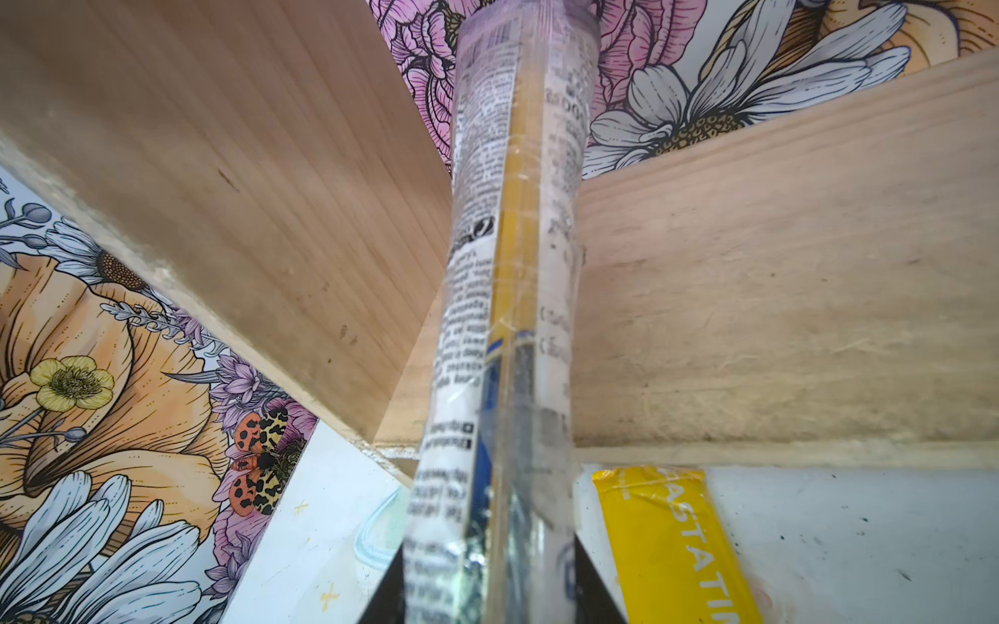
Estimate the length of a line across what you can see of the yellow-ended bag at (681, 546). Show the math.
Physical size ≈ 8.0 cm
Endpoints: (616, 564), (726, 535)
Apparent size = √((726 - 616)² + (564 - 535)²) = 114 px
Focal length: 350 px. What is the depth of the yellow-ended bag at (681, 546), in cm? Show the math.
Distance = focal length · physical size / apparent size = 350 · 8.0 / 114 = 24.6 cm
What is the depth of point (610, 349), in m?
0.152
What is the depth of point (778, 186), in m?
0.173
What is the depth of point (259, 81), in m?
0.146
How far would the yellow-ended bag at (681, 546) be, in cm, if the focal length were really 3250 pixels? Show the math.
Distance = focal length · physical size / apparent size = 3250 · 8.0 / 114 = 228.1 cm
